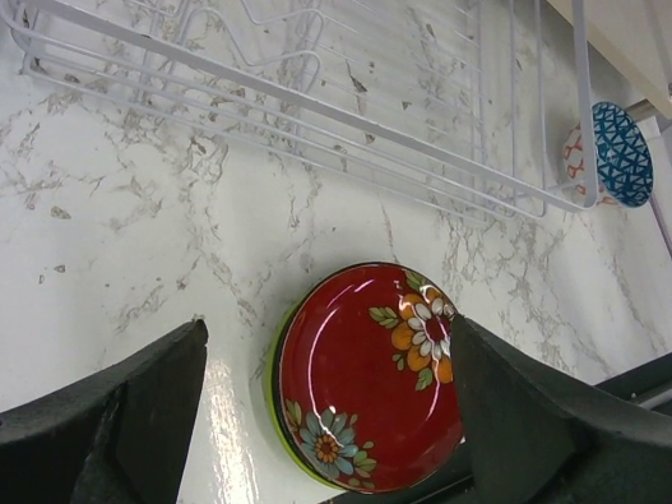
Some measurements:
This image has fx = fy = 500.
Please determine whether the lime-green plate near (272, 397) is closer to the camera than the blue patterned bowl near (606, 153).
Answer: yes
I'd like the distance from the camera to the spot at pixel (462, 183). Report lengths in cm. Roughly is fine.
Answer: 48 cm
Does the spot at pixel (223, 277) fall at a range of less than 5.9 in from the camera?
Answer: no
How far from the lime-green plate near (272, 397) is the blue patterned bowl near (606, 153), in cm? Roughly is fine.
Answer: 48 cm
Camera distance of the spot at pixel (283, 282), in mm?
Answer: 361 mm
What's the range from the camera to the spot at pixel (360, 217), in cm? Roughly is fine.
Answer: 41 cm
